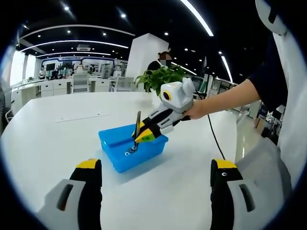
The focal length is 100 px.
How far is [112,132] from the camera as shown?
27.6cm

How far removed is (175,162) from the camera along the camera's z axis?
266 mm

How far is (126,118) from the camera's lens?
1.603 feet

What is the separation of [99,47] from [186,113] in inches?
244.92

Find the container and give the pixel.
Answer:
[119, 156]

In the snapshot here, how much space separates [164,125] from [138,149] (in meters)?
0.119

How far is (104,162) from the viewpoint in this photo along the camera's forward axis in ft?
0.698

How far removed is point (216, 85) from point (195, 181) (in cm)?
597.9

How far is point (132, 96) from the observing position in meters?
0.956

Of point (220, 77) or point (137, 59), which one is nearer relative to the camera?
point (137, 59)

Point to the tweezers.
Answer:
(138, 122)

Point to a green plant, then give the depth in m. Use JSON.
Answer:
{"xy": [161, 78], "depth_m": 0.618}

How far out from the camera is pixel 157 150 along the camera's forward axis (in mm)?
274

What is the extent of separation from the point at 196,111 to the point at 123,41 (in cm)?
509.0

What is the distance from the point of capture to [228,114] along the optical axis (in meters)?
1.189

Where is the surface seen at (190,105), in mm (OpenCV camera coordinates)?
(91, -26, 251)

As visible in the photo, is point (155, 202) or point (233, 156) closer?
point (155, 202)

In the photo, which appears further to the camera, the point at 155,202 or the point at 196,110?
the point at 196,110

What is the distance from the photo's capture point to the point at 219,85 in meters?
4.681

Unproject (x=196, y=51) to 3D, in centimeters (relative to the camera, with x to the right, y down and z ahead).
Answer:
(180.4, -278.6, 352.2)
